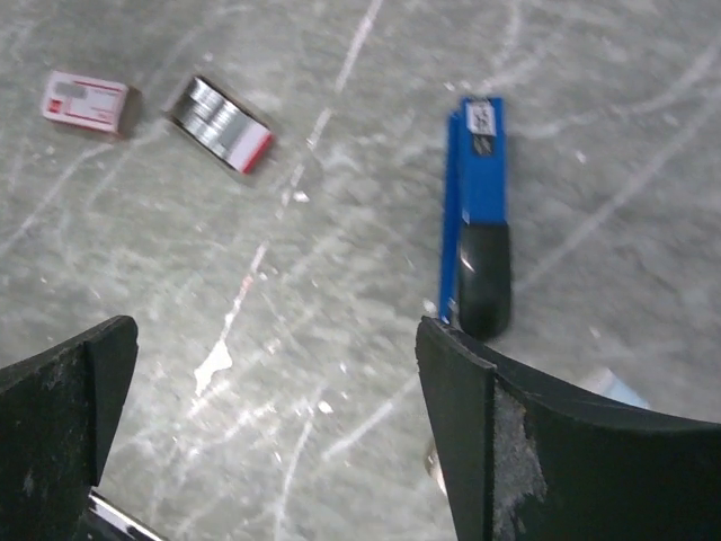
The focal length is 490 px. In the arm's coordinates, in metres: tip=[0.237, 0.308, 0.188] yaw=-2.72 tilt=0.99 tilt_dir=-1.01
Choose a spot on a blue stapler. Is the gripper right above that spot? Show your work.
Blue stapler: pixel (475, 254)
Where the gripper would land: (345, 323)
Error right in the picture ≈ 0.076 m
Error up in the picture ≈ 0.037 m
Picture right, in the arm's axes = (cos(yaw), sin(yaw)) = (cos(-2.72), sin(-2.72)) = (-0.912, -0.409)
Picture up, in the arm's axes = (-sin(yaw), cos(yaw)) = (0.409, -0.912)
Move = error right × picture right + error up × picture up = 0.076 × (-0.912, -0.409) + 0.037 × (0.409, -0.912) = (-0.054, -0.065) m
New position = tip + move = (0.237, 0.308) + (-0.054, -0.065) = (0.183, 0.243) m
Distance to move = √((-0.054)² + (-0.065)²) = 0.085 m
Lined up (within 0.02 m)? 0.085 ≥ 0.02, so no
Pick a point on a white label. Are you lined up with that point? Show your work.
White label: pixel (482, 124)
Where the gripper would land: (345, 323)
Error right in the picture ≈ 0.085 m
Error up in the picture ≈ 0.114 m
Picture right, in the arm's axes = (cos(yaw), sin(yaw)) = (cos(-2.72), sin(-2.72)) = (-0.912, -0.409)
Picture up, in the arm's axes = (-sin(yaw), cos(yaw)) = (0.409, -0.912)
Move = error right × picture right + error up × picture up = 0.085 × (-0.912, -0.409) + 0.114 × (0.409, -0.912) = (-0.031, -0.139) m
New position = tip + move = (0.237, 0.308) + (-0.031, -0.139) = (0.206, 0.169) m
Distance to move = √((-0.031)² + (-0.139)²) = 0.142 m
Lined up (within 0.02 m)? 0.142 ≥ 0.02, so no
